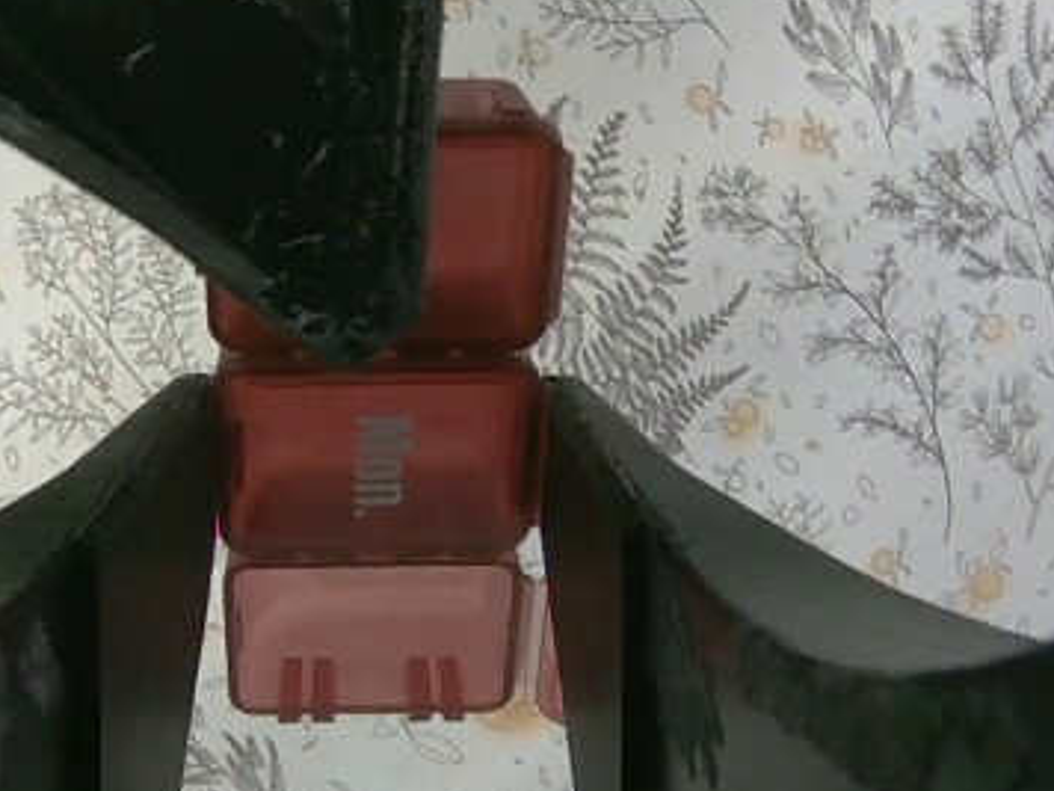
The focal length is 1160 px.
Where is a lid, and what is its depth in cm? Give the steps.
Location: (404, 641)
Opposite edges: (229, 641), (517, 638)
Span in the image = sqrt((517 - 229)^2 + (641 - 638)^2) = 288 px
Real span ≈ 3.7 cm
Depth = focal length * real span / span in the image = 1160 * 3.7 / 288 = 14.9 cm
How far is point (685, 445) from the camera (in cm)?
38.8
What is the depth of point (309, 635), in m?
0.15
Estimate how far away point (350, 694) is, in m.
0.15
